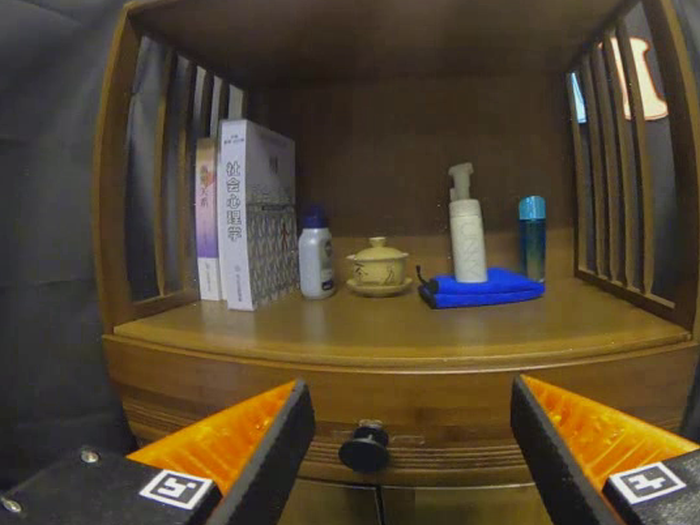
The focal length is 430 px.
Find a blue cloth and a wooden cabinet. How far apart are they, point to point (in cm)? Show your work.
Blue cloth: at (482, 289), depth ≈ 47.5 cm
Wooden cabinet: at (395, 370), depth ≈ 29.7 cm
Gap in the image plane ≈ 10.0 cm
Depth gap = 47.5 − 29.7 = 17.8 cm
Distance = √(gap in the image plane² + depth gap²) = √(10.0² + 17.8²) = 20.4 cm
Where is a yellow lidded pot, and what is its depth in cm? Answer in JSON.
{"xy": [378, 267], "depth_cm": 52.8}
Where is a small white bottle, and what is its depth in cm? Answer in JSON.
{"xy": [316, 255], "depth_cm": 52.2}
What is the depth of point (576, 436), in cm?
9.8
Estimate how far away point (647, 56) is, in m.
1.062
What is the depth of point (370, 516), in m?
0.282
